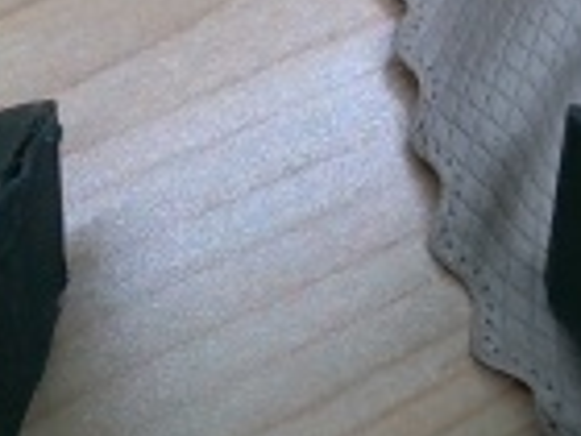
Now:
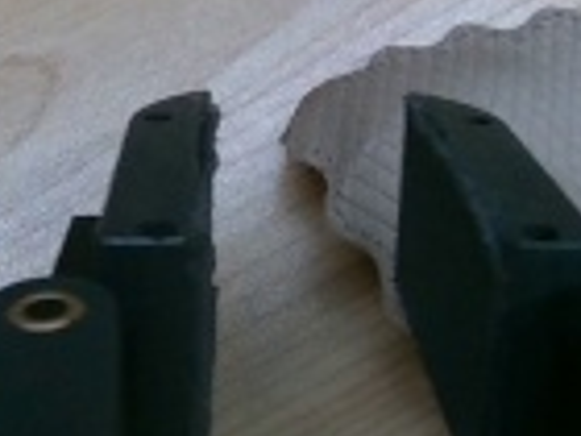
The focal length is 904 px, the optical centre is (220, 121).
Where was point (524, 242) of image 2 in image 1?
on the gripper
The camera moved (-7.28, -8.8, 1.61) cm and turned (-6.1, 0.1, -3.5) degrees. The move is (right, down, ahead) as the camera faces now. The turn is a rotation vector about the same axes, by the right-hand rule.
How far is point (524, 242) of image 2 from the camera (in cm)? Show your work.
Same point in image 1: it moves with the camera, so can't triangulate
Estimated depth ≈ 7.3 cm
